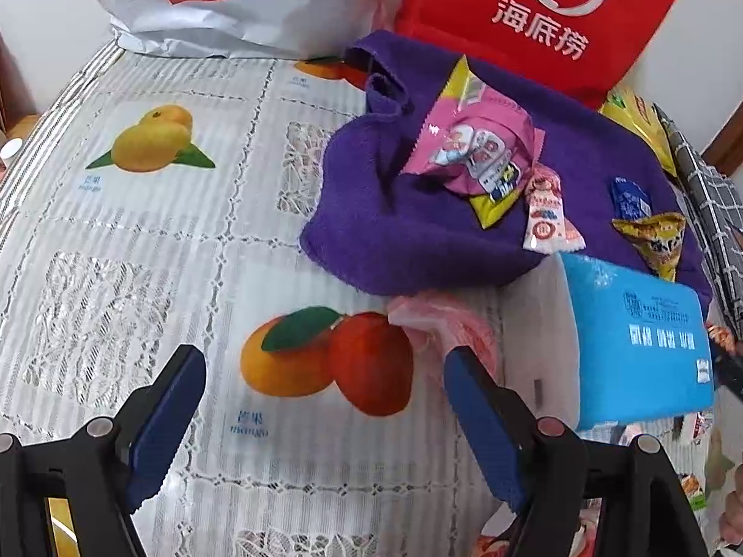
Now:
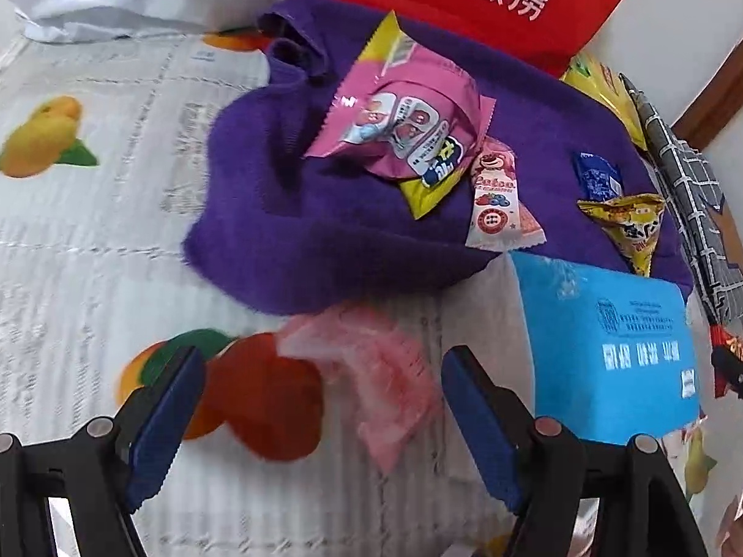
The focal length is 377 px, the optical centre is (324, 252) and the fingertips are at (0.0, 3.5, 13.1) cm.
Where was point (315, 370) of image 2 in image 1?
[408, 342]
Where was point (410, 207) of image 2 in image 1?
[478, 218]
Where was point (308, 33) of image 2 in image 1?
[390, 69]
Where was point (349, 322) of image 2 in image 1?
[435, 304]
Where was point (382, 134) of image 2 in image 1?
[463, 158]
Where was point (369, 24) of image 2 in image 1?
[446, 66]
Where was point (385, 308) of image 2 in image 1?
[461, 297]
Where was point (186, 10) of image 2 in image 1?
[282, 38]
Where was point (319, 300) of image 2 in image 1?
[412, 287]
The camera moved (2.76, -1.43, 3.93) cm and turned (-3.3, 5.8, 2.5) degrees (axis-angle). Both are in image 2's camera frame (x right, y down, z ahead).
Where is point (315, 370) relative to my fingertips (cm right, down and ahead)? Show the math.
Match in image 1: (408, 342)
Lens distortion: too large to triangulate
Estimated depth ≈ 14.7 cm
Right of the camera ≈ -0.4 cm
Down from the camera ≈ 4.8 cm
Offset = (right, down, depth) − fingertips = (-0.4, 4.8, 14.7) − (0.0, 3.5, 13.1) = (-0.4, 1.3, 1.6) cm
Between the fingers? maybe
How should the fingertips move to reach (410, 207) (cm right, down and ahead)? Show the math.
Match in image 1: (478, 218)
Lens distortion: too large to triangulate
Estimated depth ≈ 17.9 cm
Right of the camera = (x − centre x) × depth ÷ focal length = (410 − 324) × 17.9 ÷ 377 = 4.1 cm
Down from the camera = (y − centre y) × depth ÷ focal length = (207 − 252) × 17.9 ÷ 377 = -2.1 cm
Offset = (right, down, depth) − fingertips = (4.1, -2.1, 17.9) − (0.0, 3.5, 13.1) = (4.1, -5.6, 4.8) cm
Between the fingers? no
